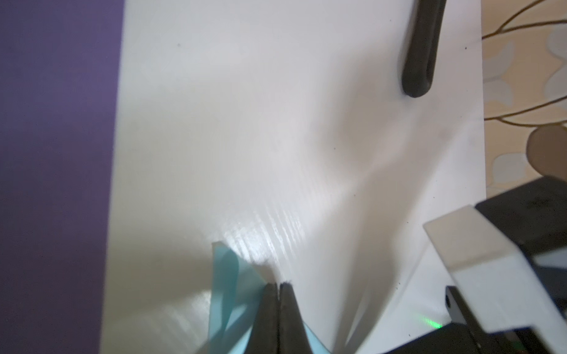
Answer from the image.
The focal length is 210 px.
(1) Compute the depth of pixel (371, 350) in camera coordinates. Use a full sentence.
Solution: From the look of it, pixel (371, 350) is 0.165 metres from the camera.
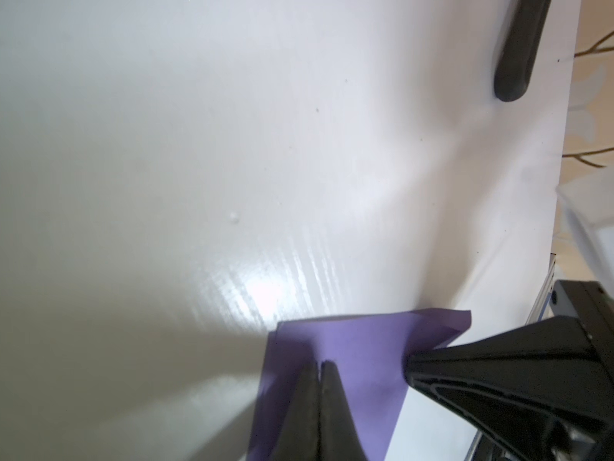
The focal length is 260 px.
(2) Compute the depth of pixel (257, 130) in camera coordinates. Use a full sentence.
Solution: From the look of it, pixel (257, 130) is 0.069 metres from the camera.
